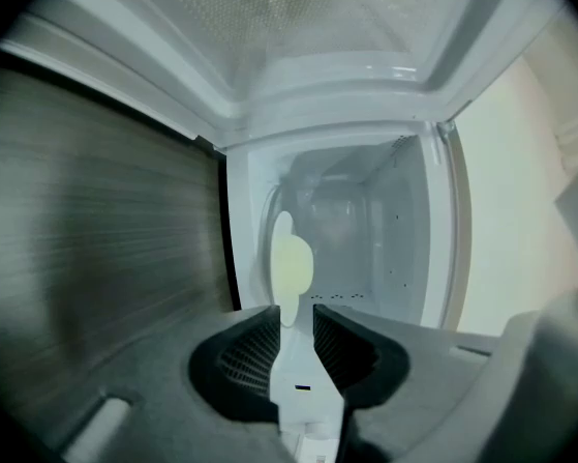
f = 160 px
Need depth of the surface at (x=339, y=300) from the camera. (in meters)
approximately 0.358 m

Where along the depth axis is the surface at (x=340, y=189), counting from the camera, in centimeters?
approximately 37.8 cm

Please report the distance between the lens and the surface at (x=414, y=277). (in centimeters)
approximately 14.6 cm

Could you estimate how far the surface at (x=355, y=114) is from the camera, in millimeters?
approximately 106 mm

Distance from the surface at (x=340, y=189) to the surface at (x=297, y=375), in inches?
approximately 15.6 in

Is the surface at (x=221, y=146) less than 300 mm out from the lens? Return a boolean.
true

